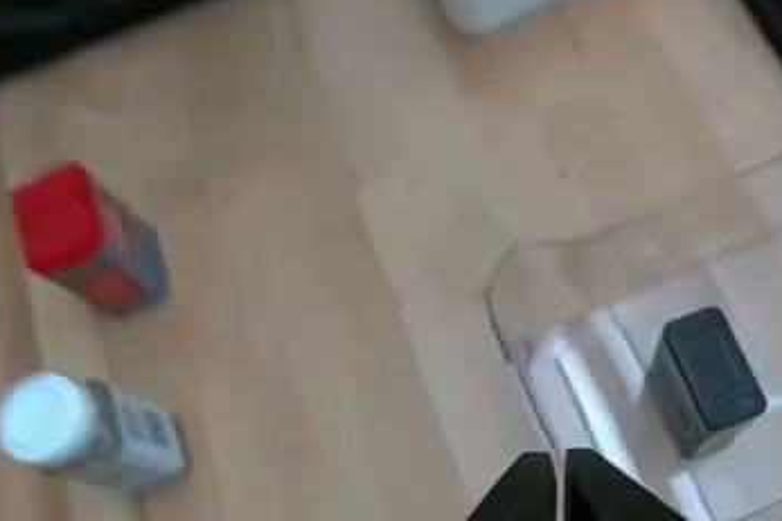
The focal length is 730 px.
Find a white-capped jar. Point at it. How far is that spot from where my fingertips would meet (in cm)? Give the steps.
Where the fingertips would meet: pixel (557, 477), depth ~ 10.9 cm
White-capped jar: pixel (73, 427), depth ~ 35.1 cm
Ahead = object depth - fingertip depth = 35.1 - 10.9 = 24.2 cm
Right of the fingertips ~ -21.1 cm
Down from the fingertips ~ 1.7 cm
Straight-line distance = sqrt(ahead**2 + right**2 + down**2) = sqrt(24.2**2 + (-21.1)**2 + 1.7**2) = 32.2 cm
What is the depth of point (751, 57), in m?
0.496
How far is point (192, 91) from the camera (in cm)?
54.1
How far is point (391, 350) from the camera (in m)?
0.461
